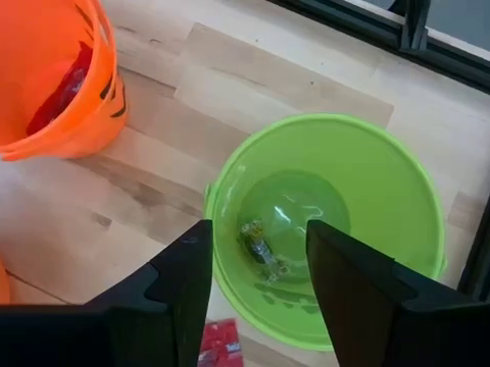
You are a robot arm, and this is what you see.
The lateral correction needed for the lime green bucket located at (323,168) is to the right.
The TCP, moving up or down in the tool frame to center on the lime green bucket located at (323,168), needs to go 31 mm down.
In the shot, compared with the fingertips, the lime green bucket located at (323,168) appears higher.
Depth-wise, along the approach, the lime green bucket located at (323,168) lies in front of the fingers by 170 mm.
